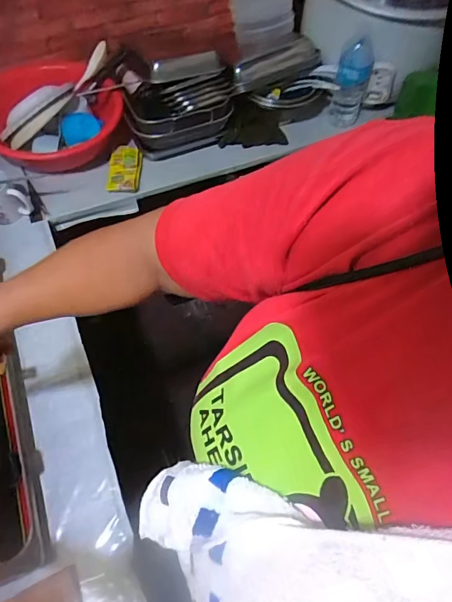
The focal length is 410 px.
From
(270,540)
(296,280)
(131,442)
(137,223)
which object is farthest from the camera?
(131,442)

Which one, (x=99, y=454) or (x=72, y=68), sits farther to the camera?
(x=72, y=68)

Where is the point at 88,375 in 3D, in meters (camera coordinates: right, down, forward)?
(-0.260, 0.141, 0.776)

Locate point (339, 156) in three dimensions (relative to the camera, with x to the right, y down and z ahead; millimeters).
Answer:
(68, -87, 244)

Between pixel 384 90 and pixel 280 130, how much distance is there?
309 millimetres

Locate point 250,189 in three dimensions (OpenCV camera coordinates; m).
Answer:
(0.019, -0.084, 0.310)

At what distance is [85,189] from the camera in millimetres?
1009

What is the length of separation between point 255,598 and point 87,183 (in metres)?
0.99

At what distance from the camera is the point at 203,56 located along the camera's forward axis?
1011mm

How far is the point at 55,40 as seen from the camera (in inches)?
41.54

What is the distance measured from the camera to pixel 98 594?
60.0cm

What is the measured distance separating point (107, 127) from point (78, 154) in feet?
0.32

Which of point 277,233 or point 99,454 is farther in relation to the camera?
point 99,454

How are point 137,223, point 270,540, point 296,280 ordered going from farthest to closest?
point 137,223 → point 296,280 → point 270,540

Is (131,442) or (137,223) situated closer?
(137,223)

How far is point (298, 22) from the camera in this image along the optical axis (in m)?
1.12

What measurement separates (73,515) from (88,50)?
1.14m

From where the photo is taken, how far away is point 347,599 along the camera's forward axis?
175mm

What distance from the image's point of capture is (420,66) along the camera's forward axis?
113.4cm

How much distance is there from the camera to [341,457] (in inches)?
8.54

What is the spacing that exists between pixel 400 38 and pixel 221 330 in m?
0.93

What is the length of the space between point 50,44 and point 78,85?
0.482ft

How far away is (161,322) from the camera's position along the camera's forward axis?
26.12 inches
